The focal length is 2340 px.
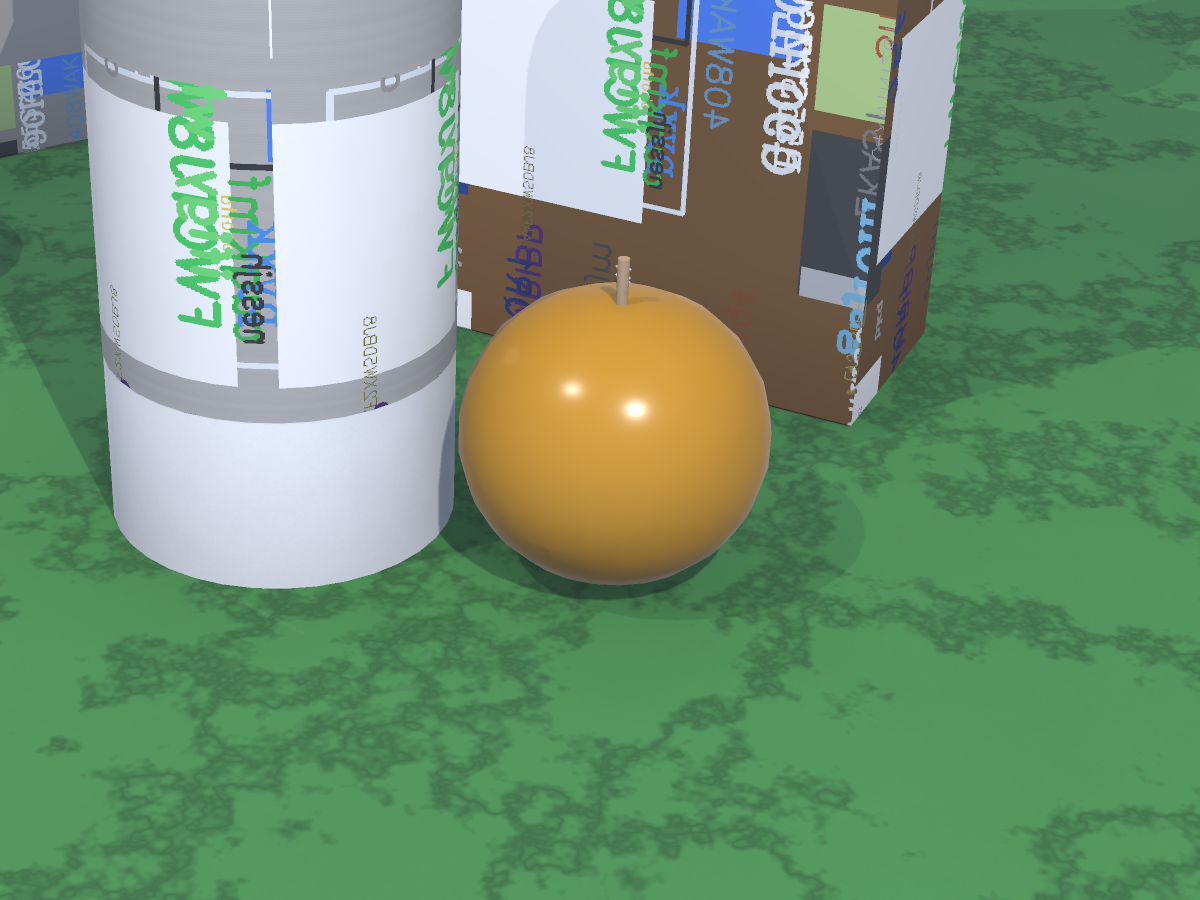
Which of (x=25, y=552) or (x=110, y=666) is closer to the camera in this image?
(x=110, y=666)

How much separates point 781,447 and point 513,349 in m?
0.101

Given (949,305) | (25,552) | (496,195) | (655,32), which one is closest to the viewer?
(25,552)

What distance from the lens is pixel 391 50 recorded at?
0.446 m

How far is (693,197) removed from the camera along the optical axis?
55.7 centimetres

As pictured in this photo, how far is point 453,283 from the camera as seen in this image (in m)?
0.494

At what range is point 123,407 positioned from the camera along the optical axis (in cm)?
49.0

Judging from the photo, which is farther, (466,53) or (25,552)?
(466,53)

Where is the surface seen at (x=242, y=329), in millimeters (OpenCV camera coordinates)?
(-71, -24, 464)

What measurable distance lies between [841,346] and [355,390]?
13.5 cm

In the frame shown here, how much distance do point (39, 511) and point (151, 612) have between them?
0.161 ft

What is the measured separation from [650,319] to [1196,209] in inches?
10.85

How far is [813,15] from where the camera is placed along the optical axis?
1.717 ft

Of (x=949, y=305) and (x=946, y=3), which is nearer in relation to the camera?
(x=946, y=3)

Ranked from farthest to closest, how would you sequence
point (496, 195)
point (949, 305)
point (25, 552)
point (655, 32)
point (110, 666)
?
point (949, 305), point (496, 195), point (655, 32), point (25, 552), point (110, 666)

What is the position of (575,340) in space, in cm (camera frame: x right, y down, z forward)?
(-0.5, -2.2, 47.2)

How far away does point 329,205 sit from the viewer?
454 mm

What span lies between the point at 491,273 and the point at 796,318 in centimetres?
8.2

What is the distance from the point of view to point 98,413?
55.7cm

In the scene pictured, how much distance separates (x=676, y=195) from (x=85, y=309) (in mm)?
159

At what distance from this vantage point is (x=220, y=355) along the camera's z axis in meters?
0.468

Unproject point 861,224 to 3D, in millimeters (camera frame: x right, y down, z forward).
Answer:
(60, -52, 541)

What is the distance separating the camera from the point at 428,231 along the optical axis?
0.474 m
